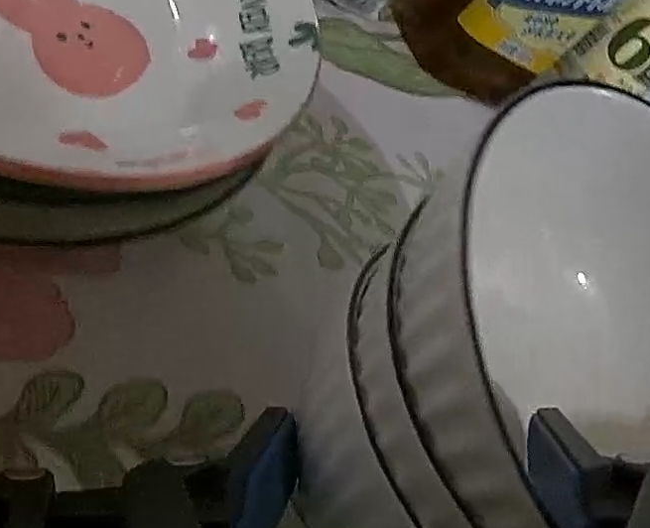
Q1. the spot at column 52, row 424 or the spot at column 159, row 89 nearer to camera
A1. spot at column 52, row 424

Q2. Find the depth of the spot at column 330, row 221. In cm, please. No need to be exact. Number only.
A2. 26

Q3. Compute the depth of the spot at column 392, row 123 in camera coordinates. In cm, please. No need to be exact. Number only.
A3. 33

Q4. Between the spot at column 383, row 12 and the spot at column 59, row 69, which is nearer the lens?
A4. spot at column 59, row 69

